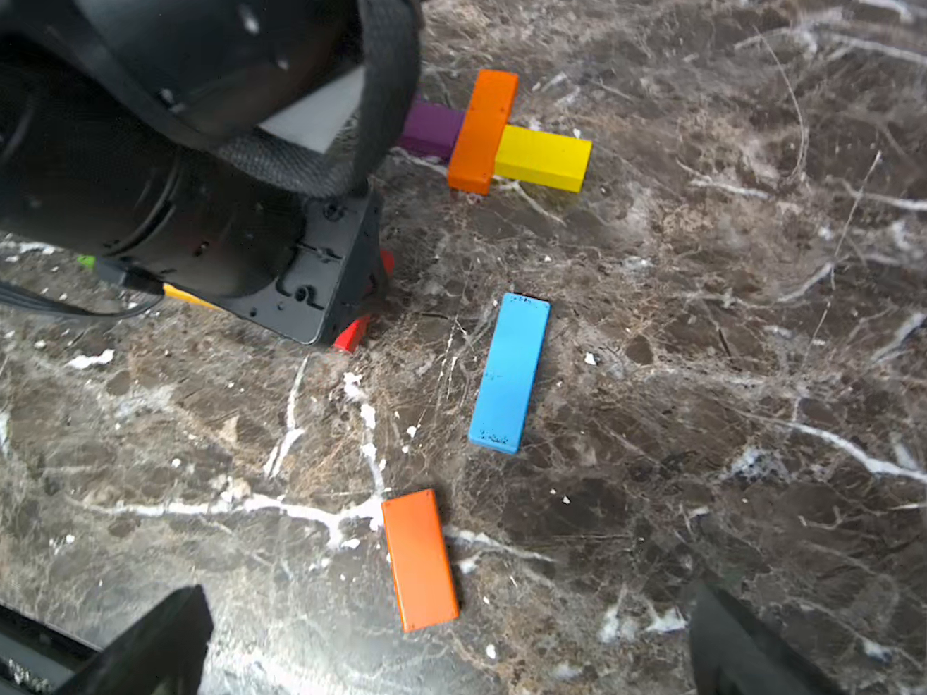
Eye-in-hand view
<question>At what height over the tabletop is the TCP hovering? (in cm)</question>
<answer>~17.5 cm</answer>
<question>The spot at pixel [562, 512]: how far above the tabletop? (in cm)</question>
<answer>~0.0 cm</answer>
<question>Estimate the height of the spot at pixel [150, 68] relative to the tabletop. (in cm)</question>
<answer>~22.0 cm</answer>
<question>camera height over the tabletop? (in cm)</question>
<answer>~28.1 cm</answer>
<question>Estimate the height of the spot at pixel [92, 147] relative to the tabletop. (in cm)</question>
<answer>~20.0 cm</answer>
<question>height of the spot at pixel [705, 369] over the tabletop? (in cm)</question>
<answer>~0.0 cm</answer>
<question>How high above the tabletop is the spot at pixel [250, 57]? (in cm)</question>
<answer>~21.7 cm</answer>
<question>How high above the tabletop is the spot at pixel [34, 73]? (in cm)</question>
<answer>~21.7 cm</answer>
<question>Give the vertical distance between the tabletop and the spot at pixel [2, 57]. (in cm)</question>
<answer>~22.2 cm</answer>
